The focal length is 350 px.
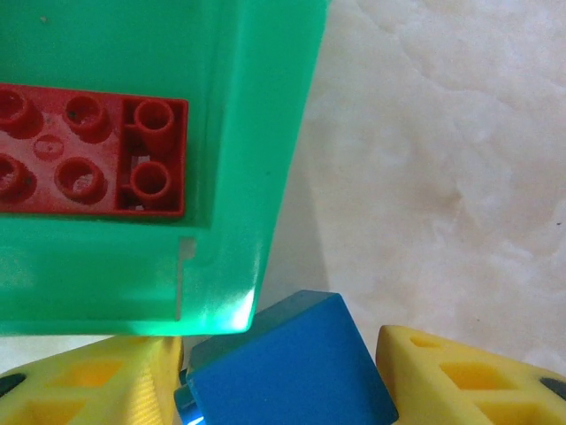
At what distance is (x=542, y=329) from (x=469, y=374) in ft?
0.27

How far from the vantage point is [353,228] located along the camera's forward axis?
0.12m

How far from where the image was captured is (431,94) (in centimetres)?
13.6

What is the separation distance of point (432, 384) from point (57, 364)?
73 mm

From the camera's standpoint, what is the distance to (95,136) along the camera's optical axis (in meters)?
0.08

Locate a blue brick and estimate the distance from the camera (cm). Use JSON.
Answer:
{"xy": [292, 368], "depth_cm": 7.5}

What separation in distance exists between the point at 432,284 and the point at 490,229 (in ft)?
0.11

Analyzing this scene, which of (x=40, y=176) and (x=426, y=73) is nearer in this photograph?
(x=40, y=176)

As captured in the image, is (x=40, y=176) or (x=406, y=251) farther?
(x=406, y=251)

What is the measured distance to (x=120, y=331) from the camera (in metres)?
0.07

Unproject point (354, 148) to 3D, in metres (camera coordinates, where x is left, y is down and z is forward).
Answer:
(-0.028, -0.024, 0.124)

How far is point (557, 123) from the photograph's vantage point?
147 mm

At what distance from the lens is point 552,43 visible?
6.08 inches

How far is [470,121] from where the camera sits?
0.14 m

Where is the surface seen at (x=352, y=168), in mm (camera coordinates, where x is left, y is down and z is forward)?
(-27, -16, 123)

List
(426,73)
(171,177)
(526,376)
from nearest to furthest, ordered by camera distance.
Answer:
(526,376)
(171,177)
(426,73)

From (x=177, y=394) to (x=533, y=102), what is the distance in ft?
0.56

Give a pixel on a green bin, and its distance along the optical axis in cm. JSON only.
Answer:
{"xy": [256, 177], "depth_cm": 5.0}

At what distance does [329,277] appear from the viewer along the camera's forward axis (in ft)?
0.37
